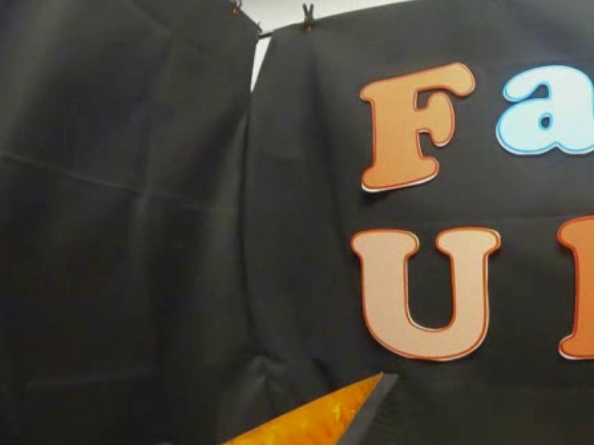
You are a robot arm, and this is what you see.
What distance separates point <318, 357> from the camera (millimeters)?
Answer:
Approx. 901 mm
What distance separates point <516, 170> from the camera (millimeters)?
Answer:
Approx. 666 mm
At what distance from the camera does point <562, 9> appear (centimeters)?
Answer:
Approx. 64.3 cm
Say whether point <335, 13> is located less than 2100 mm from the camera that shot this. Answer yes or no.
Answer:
Yes
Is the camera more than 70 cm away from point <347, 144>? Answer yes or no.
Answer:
Yes
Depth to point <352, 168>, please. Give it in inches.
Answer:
Approx. 34.3 in
